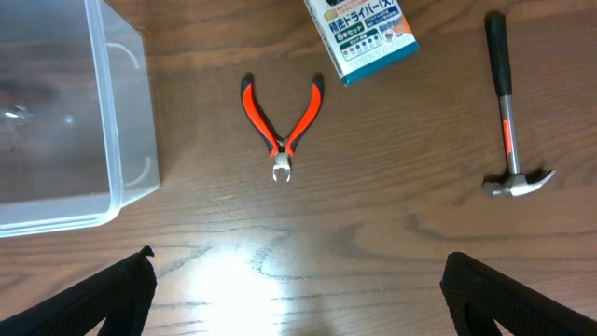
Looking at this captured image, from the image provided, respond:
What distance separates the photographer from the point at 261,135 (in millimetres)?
304

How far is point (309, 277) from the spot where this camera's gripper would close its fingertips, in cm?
24.1

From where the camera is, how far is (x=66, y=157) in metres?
0.31

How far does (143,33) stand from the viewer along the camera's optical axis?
30.4cm

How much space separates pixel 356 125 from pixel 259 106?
101 millimetres

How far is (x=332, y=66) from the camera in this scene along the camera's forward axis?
0.31 m

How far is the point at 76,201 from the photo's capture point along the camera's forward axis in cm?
30.9

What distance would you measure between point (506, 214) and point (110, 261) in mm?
422

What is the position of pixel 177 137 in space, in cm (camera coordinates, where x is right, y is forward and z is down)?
(-12.1, 31.0, -3.0)

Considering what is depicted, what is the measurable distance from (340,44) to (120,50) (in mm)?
189

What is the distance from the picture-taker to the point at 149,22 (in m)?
0.30

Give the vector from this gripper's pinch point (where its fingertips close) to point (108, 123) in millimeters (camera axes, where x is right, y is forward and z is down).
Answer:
(-131, 116, -65)

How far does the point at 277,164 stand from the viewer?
308mm

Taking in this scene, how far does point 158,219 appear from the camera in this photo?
0.32 m

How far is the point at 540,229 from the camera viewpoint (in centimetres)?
31.8

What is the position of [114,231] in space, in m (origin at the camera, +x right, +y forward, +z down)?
(-0.191, 0.316, 0.068)

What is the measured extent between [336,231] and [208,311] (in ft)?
0.53

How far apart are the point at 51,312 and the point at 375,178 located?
0.29 meters

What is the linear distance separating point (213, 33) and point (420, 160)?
0.25 m

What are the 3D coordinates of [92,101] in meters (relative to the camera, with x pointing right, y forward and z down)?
(-0.206, 0.305, -0.066)

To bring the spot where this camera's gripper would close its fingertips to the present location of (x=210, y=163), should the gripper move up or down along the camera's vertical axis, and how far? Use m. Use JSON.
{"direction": "up", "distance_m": 0.038}

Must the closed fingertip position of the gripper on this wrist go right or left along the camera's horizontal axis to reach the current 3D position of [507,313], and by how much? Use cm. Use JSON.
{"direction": "right", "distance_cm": 4.6}
